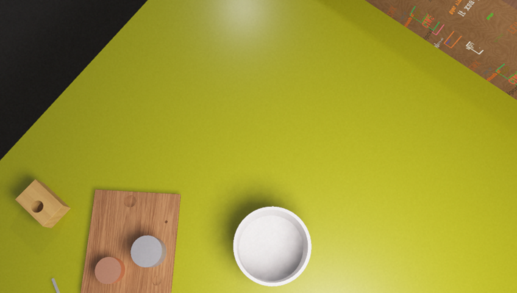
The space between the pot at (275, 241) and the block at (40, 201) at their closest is 11 inches.
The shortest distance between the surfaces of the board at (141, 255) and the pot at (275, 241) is 4 inches.
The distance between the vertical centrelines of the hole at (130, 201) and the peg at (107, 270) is 4 inches.
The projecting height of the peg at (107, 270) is 1 inch.
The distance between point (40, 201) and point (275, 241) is 15 inches.
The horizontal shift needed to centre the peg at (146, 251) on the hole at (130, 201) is 4 inches.
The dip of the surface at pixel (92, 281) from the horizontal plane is 0 degrees.
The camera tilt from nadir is 14 degrees.
